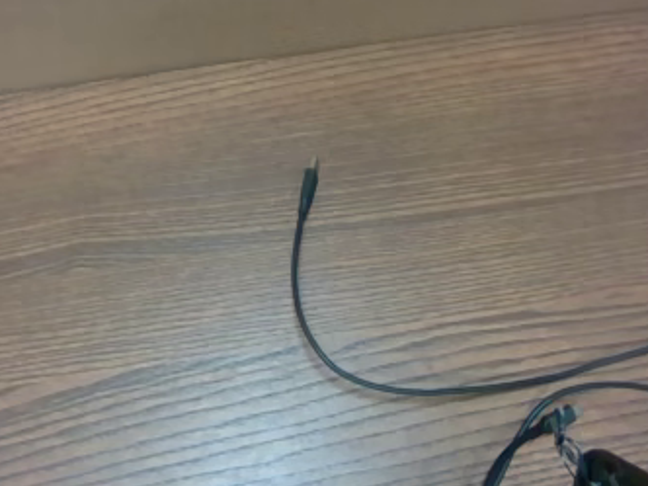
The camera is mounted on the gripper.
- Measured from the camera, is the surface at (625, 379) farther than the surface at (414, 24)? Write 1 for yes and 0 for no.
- 0
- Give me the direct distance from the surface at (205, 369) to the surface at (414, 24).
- approximately 0.331 metres
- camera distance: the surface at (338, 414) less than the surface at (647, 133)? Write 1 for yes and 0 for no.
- 1
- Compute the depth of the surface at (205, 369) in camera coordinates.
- approximately 0.421 metres
